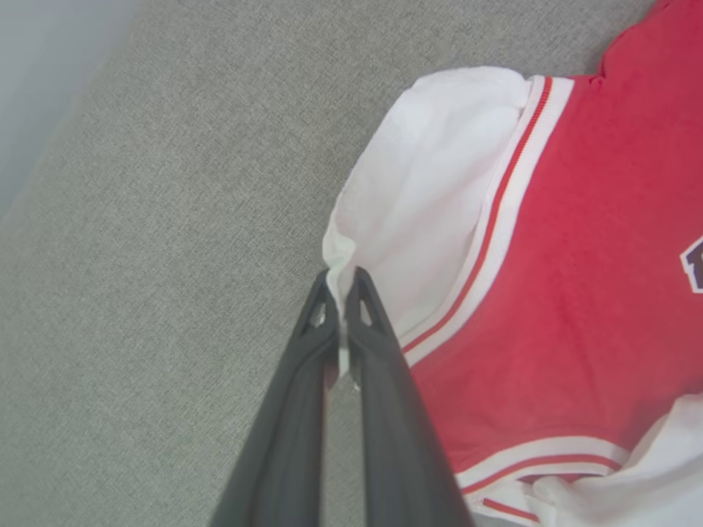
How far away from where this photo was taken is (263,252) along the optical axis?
0.659 ft

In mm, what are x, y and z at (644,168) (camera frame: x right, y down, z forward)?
(138, -45, 161)

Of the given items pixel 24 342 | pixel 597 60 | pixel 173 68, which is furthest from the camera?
pixel 24 342

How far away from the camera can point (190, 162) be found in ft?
0.692

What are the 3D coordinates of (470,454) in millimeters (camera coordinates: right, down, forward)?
(58, 94, 176)

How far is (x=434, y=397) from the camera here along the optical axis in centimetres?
17.8

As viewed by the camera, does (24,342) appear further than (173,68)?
Yes

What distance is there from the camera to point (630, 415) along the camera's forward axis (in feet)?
0.562

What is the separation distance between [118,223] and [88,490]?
0.572 feet

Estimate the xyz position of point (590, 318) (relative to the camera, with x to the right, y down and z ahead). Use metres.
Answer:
(0.116, 0.027, 0.170)

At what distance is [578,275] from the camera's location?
0.559ft

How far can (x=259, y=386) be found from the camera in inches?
8.01

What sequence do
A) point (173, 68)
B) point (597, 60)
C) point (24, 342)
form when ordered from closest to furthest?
1. point (597, 60)
2. point (173, 68)
3. point (24, 342)

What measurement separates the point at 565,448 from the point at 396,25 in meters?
0.230

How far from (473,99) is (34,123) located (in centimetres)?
42.7

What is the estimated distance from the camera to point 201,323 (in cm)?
21.0

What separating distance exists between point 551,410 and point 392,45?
0.203 m

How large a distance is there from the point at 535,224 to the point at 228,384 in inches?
7.26

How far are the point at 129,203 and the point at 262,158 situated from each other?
9.2 centimetres

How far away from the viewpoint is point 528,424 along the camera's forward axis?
0.176 meters

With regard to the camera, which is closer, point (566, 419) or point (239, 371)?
point (566, 419)

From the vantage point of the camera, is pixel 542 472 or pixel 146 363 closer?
pixel 542 472

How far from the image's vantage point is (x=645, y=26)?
0.153 metres
